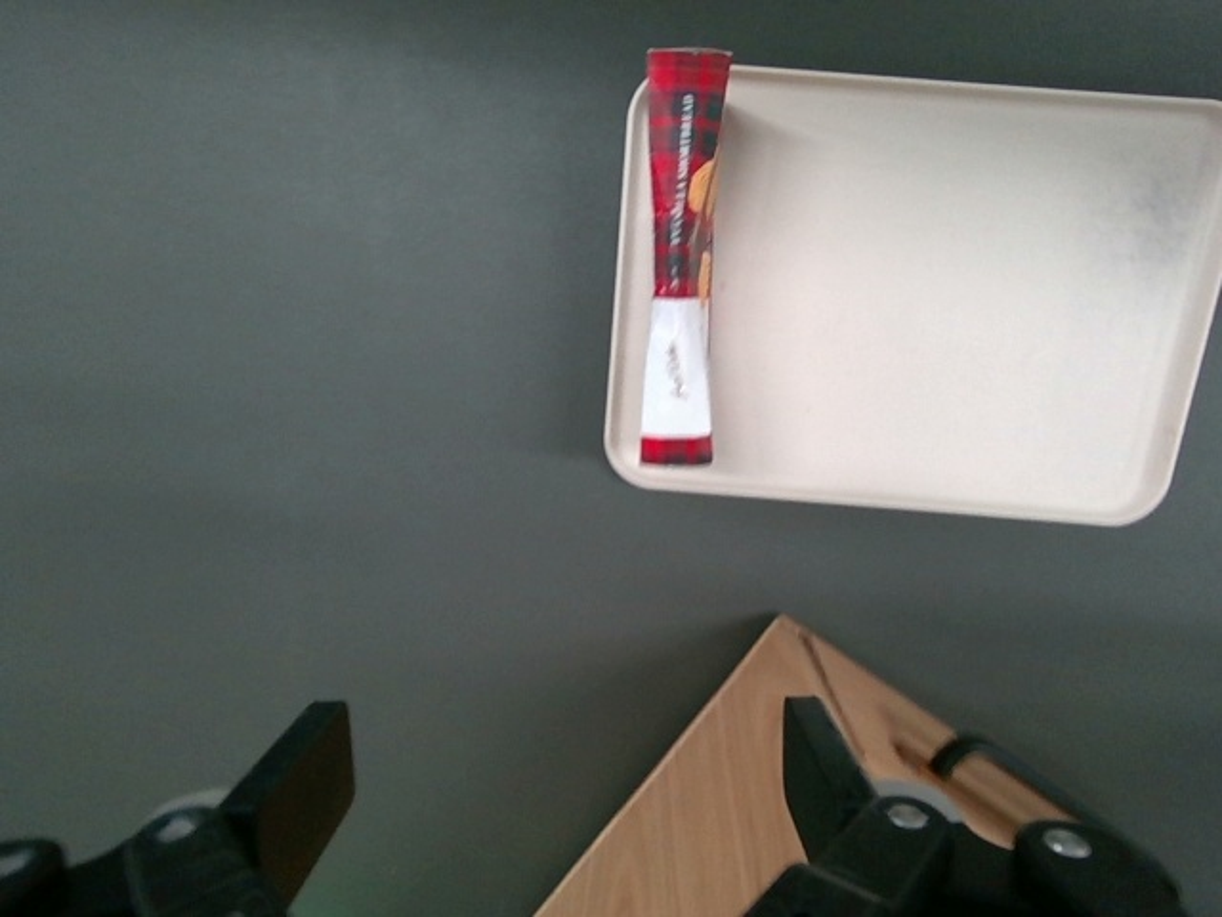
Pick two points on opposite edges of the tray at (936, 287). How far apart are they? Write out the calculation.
Actual span ≈ 26.8 cm
Edge pixels: (896, 507), (934, 83)
Apparent span = √((934 - 896)² + (507 - 83)²) = 426 px
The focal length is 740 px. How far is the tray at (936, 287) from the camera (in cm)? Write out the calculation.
Distance from the camera = focal length · actual span / apparent span = 740 · 26.8 / 426 = 46.6 cm
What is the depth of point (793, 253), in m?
0.474
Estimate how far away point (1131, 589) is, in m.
0.515
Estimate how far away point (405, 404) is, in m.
0.507
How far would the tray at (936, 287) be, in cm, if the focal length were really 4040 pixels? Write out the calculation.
Distance from the camera = focal length · actual span / apparent span = 4040 · 26.8 / 426 = 254.2 cm
